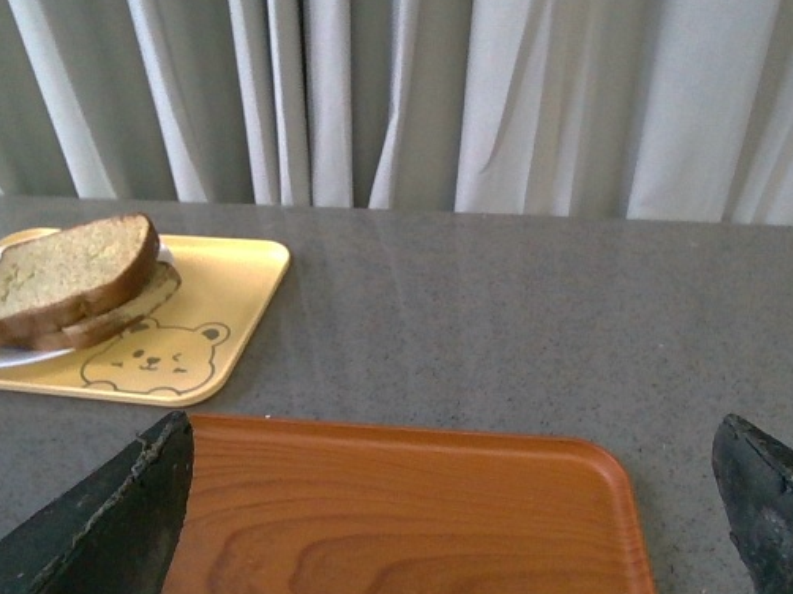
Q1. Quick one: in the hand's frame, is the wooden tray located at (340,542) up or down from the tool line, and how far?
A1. 0.23 m down

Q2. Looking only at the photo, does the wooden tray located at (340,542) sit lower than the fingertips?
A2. yes

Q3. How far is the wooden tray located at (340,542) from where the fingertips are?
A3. around 0.28 m

